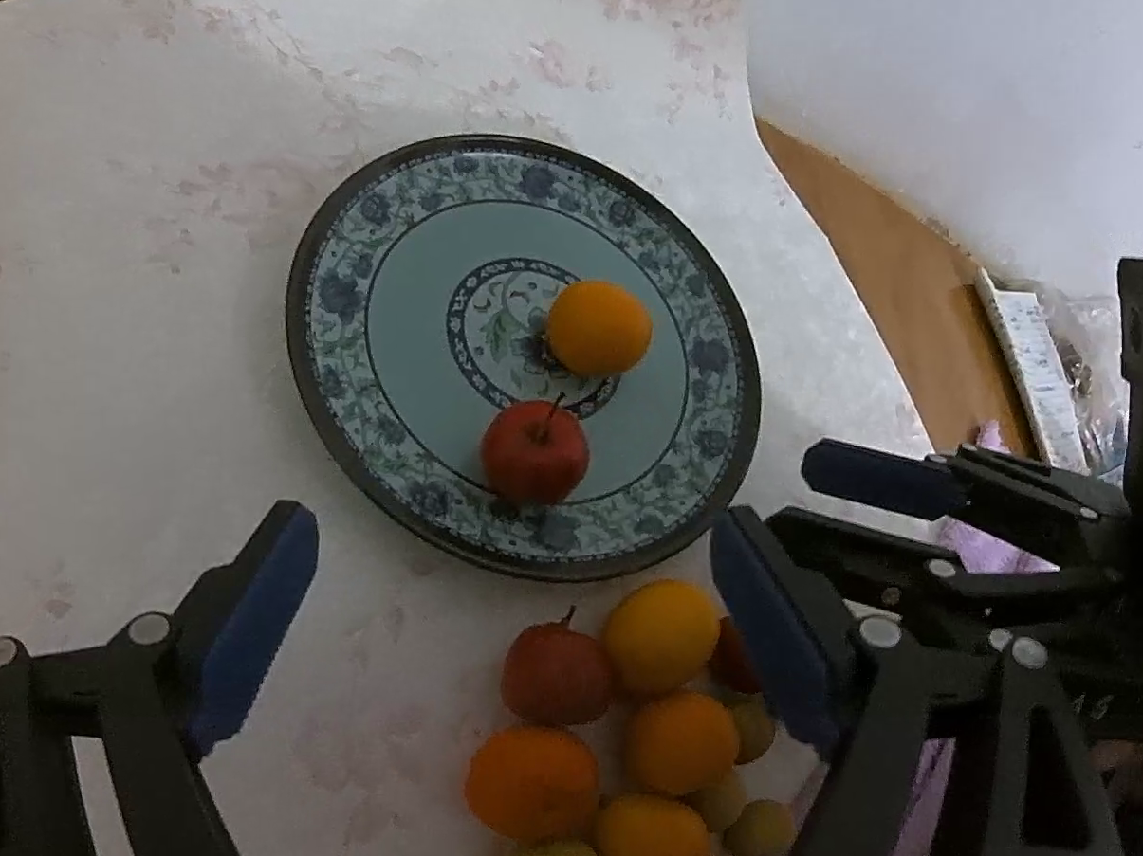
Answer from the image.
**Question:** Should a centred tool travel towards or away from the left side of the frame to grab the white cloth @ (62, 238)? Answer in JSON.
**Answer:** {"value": "towards"}

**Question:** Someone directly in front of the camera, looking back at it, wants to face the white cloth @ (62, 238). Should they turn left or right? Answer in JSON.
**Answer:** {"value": "right"}

